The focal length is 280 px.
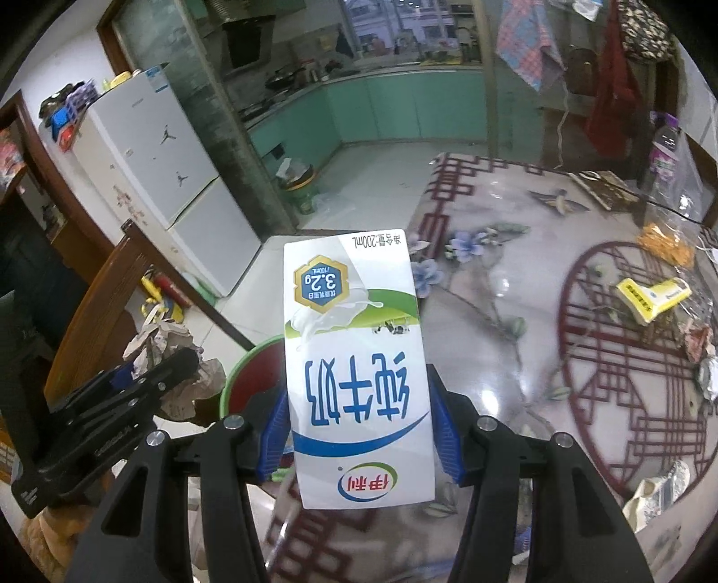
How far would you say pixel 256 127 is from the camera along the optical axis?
145.9cm

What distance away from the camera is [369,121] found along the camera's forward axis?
222.2 centimetres

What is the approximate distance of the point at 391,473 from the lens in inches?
3.36

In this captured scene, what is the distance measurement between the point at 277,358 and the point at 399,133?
8.181ft

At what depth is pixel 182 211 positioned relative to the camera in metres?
1.196

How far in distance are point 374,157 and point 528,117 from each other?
1.663 metres

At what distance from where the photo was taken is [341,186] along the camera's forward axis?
2008 millimetres

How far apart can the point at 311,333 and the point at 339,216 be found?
177.1 centimetres

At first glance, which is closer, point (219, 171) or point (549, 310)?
point (549, 310)

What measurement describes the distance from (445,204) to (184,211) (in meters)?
1.366

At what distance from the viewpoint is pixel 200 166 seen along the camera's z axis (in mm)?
1214

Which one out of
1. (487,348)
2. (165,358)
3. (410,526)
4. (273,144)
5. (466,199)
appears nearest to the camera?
(165,358)

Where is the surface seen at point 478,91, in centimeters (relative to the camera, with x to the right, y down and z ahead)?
(95.5, -170.5, 158.6)

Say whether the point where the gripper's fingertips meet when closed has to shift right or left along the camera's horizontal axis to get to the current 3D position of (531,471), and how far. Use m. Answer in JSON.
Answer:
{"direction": "right", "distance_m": 0.050}

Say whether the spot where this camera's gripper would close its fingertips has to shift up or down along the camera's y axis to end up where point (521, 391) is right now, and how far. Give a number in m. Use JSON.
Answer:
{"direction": "down", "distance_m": 0.059}

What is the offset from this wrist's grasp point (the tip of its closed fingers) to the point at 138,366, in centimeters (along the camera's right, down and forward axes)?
(-15.4, 0.8, 1.2)

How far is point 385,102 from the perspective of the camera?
6.540 ft

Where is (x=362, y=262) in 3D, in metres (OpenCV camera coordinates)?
(0.001, -0.015, 0.105)

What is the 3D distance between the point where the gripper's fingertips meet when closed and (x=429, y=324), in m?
0.215

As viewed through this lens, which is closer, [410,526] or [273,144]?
[410,526]

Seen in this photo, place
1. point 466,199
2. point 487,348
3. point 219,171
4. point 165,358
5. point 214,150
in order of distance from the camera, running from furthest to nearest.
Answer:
point 219,171
point 214,150
point 466,199
point 487,348
point 165,358

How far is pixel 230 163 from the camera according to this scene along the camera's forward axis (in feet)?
4.643

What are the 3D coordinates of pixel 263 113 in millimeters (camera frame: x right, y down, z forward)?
(-685, -1336, 1532)

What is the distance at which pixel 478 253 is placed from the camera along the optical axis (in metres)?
0.373

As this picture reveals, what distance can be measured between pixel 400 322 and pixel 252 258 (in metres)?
1.854

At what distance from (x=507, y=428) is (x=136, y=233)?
0.579 meters

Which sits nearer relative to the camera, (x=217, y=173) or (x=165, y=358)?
(x=165, y=358)
